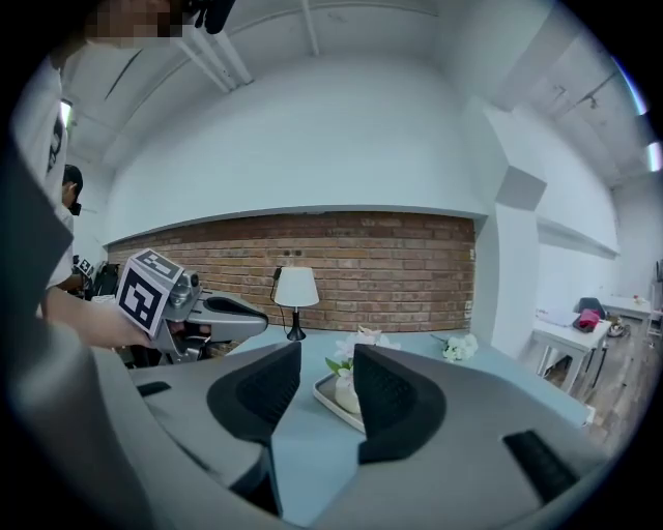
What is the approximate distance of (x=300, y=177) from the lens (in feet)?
2.280

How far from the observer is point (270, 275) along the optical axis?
0.860 meters

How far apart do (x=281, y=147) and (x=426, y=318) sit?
1211 millimetres

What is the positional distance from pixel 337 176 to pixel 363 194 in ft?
0.491

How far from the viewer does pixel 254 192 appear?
0.728 meters

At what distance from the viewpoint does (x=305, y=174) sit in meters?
0.692

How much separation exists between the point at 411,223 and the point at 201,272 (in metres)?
1.399

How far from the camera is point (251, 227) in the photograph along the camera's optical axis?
0.875 m

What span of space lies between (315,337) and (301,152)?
3.075ft

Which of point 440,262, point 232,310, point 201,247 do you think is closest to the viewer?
point 232,310

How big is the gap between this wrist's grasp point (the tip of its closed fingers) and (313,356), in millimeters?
557

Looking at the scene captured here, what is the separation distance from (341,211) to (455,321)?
89.0 cm

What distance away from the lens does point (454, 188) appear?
1.979 ft

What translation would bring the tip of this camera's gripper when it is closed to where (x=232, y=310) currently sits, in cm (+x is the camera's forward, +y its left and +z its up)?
(11.6, 15.2, -2.0)

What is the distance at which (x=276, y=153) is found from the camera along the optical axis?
2.323 feet

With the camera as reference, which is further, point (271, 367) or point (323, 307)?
point (323, 307)

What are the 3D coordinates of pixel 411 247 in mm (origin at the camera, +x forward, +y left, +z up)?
(763, -421, 87)

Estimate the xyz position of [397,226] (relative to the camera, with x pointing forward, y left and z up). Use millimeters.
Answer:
(771, -345, 201)

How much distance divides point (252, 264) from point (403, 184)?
3.009 feet

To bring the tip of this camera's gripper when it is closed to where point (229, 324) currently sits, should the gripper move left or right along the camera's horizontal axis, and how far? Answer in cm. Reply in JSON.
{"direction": "left", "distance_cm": 11.0}

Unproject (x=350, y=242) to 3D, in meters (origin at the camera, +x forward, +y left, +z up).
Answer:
(0.805, -0.101, 0.113)

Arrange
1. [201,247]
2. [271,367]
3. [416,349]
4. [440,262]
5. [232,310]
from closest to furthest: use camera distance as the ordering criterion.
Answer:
[271,367] → [232,310] → [416,349] → [440,262] → [201,247]

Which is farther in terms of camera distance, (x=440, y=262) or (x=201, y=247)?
(x=201, y=247)

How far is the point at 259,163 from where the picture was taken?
721 mm

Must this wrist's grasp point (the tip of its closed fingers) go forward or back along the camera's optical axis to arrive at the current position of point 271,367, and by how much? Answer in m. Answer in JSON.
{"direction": "back", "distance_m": 0.033}

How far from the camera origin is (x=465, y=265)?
2.337ft

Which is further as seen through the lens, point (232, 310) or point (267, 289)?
point (267, 289)
